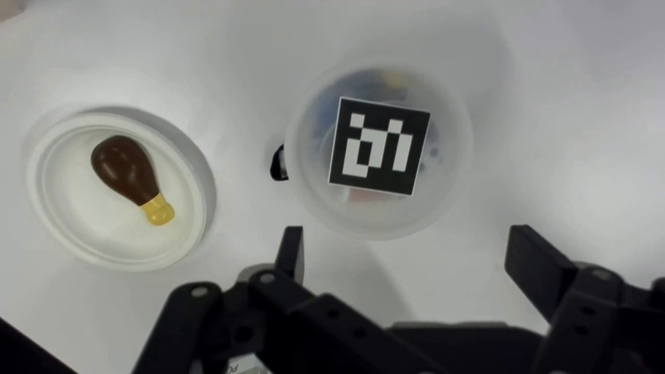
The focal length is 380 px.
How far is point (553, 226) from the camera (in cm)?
35.2
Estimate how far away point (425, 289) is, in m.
0.386
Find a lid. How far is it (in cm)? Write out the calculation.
Location: (375, 95)
Opposite edges: (291, 121), (463, 178)
Apparent span = √((463 - 291)² + (178 - 121)²) = 181 px
Actual span ≈ 12.1 cm
Distance from the camera = focal length × actual span / apparent span = 380 × 12.1 / 181 = 25.4 cm
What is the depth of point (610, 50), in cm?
28.7
